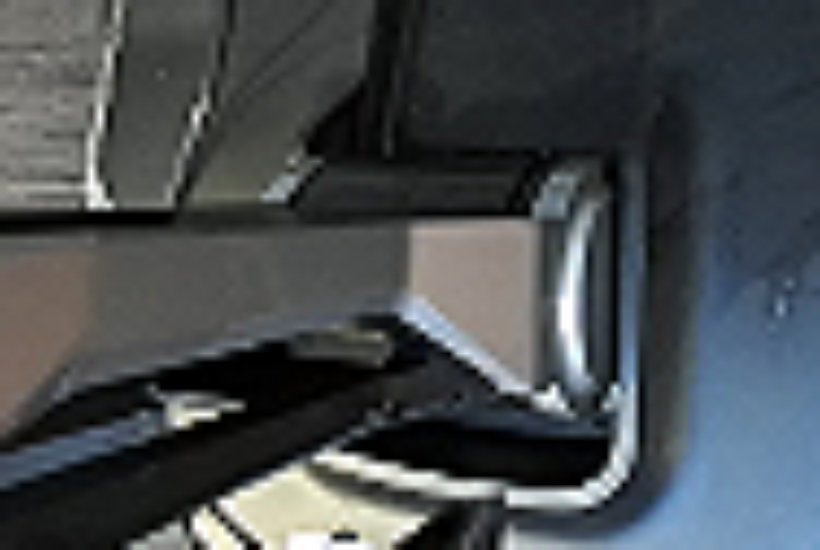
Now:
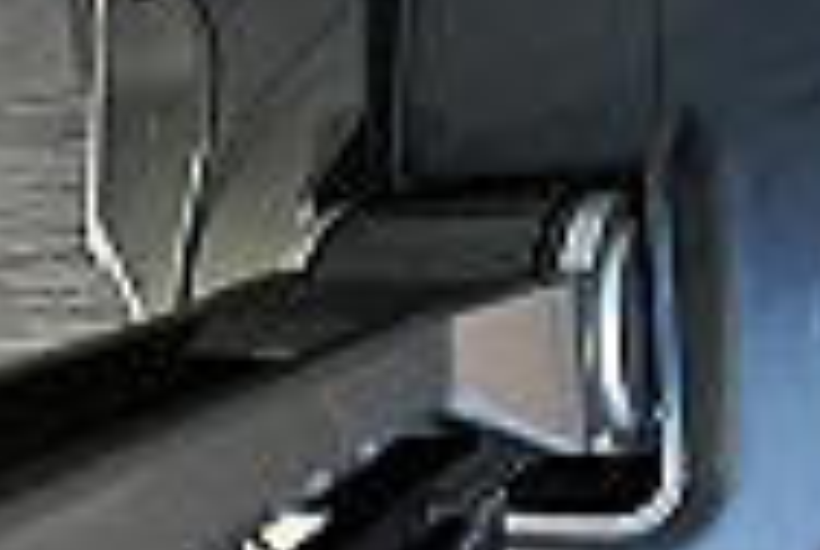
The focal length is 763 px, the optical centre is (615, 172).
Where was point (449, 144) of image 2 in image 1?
[442, 116]
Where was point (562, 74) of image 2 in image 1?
[559, 57]
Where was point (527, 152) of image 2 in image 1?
[517, 129]
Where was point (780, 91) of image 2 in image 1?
[764, 81]
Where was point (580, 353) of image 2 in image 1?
[538, 299]
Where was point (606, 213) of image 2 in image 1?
[580, 176]
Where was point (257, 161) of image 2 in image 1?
[256, 118]
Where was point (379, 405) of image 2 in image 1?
[323, 281]
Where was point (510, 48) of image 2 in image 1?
[512, 29]
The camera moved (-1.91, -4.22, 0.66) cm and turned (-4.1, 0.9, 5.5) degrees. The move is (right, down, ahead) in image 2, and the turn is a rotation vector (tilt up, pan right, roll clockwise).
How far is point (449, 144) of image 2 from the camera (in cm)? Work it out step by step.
In image 1: (442, 116)
Lens distortion: small
With the camera's turn undone = (442, 116) rotated by (4.1, -0.9, -5.5) degrees = (421, 78)
Shift in y = 78 − 144 = -66 px
Pixels from centre = 78 − 172 = -94 px
Depth = (focal length × move down − pixels from centre × move ahead) / shift = (763 × (-4.22) − (-94) × 0.66) / (-66) = (-3219.86 − (-62.04)) / (-66) = -3157.82 / (-66) = 47.8 cm
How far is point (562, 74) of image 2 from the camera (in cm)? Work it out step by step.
In image 1: (559, 57)
Lens distortion: small
With the camera's turn undone = (559, 57) rotated by (4.1, -0.9, -5.5) degrees = (533, 7)
Shift in y = 7 − 74 = -67 px
Pixels from centre = 7 − 172 = -165 px
Depth = (focal length × move down − pixels from centre × move ahead) / shift = (763 × (-4.22) − (-165) × 0.66) / (-67) = (-3219.86 − (-108.9)) / (-67) = -3110.96 / (-67) = 46.4 cm
